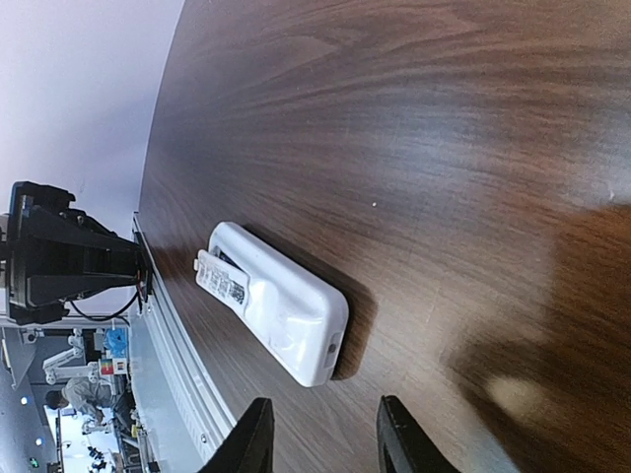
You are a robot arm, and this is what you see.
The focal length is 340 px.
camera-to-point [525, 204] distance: 3.4 inches
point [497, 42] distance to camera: 3.6 inches
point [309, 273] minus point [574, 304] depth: 3.3 inches
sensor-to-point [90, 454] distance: 98.8 inches
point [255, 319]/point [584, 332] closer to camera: point [584, 332]
